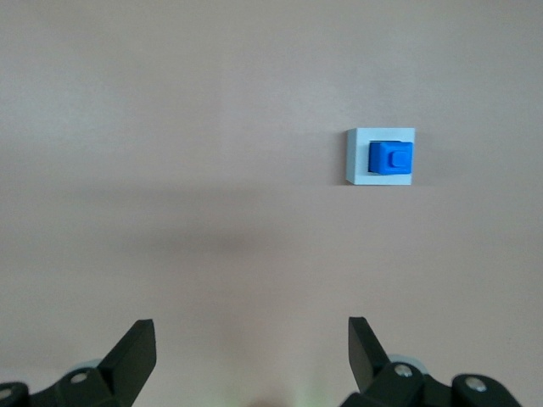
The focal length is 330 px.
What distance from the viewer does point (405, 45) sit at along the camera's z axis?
0.56 m

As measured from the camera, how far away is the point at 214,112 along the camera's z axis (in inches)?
23.19

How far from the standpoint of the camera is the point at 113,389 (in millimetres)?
105

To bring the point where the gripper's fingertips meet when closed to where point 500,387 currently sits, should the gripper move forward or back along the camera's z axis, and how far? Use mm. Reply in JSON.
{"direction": "back", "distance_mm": 69}

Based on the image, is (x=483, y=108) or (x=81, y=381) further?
(x=483, y=108)

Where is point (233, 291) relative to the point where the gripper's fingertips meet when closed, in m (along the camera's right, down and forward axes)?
(-0.072, 0.119, 0.490)

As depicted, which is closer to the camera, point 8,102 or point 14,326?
point 8,102

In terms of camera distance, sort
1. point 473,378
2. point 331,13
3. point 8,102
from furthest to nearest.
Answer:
point 8,102 → point 331,13 → point 473,378

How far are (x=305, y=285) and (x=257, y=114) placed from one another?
337mm

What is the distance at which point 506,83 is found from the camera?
56.5cm

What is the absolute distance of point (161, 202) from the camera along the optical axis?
61.9cm

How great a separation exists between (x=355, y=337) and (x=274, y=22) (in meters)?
0.57

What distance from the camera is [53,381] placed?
0.69m

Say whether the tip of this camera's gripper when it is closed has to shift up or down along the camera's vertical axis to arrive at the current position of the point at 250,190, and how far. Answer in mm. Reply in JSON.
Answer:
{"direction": "up", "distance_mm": 79}

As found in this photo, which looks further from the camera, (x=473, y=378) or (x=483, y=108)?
(x=483, y=108)

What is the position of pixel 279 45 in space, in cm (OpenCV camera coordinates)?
(0.7, -27.6, 56.6)

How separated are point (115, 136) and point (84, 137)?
2.37 inches

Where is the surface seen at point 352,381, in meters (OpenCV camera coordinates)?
(0.160, 0.369, 0.672)

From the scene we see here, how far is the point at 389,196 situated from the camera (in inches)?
23.81

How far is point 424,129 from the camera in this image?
22.95 inches

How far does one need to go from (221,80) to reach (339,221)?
335 millimetres

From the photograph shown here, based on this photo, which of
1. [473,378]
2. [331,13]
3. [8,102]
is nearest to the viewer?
[473,378]

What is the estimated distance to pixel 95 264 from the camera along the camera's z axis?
0.64 metres

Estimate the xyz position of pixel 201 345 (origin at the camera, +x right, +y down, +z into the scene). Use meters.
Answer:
(-0.151, 0.290, 0.667)

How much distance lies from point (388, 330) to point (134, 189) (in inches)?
22.32

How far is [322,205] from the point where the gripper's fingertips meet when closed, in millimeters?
470

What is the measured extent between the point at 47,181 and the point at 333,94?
56.2 centimetres
